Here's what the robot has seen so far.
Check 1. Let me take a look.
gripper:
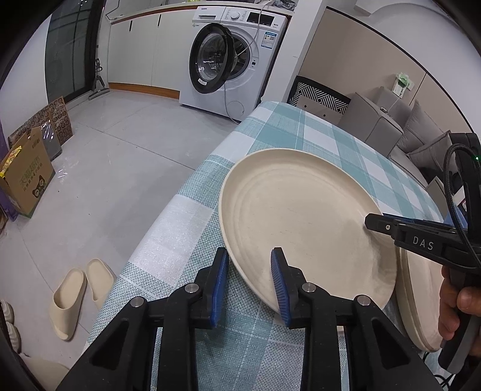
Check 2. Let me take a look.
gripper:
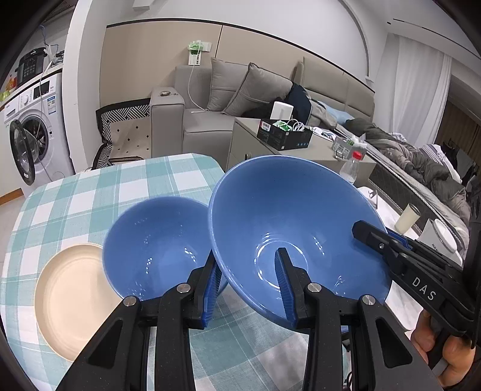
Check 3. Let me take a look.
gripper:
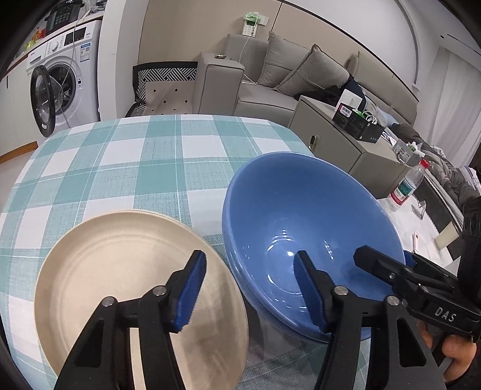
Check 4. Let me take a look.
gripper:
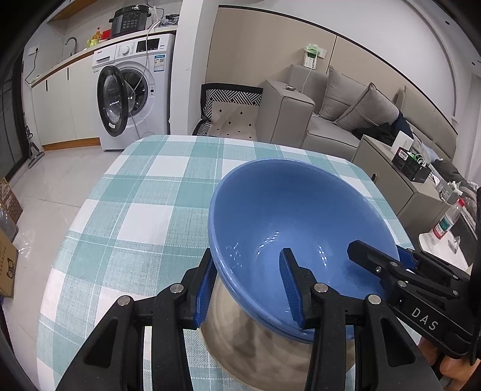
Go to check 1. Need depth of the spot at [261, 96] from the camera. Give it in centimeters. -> 109.2 cm
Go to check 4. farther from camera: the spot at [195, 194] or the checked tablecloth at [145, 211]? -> The spot at [195, 194]
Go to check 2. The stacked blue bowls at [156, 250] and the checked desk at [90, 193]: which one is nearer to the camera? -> The stacked blue bowls
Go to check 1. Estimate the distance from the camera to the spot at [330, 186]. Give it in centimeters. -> 21.6 cm
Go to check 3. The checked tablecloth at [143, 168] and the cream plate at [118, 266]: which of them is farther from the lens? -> The checked tablecloth
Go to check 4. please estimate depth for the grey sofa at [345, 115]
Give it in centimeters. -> 112.7 cm
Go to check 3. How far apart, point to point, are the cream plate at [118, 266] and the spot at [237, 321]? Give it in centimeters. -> 12.4 cm
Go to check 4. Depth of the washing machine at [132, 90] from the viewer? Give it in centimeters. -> 77.0 cm
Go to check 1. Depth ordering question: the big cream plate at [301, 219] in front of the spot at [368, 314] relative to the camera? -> No
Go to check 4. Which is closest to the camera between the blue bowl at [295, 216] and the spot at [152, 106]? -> The blue bowl at [295, 216]
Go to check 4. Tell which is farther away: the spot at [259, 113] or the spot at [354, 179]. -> The spot at [259, 113]
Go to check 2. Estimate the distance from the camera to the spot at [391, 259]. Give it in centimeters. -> 10.4 cm
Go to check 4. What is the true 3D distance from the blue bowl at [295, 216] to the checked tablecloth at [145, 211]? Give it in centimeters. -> 22.2 cm
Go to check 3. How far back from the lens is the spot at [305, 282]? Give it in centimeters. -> 8.7 cm
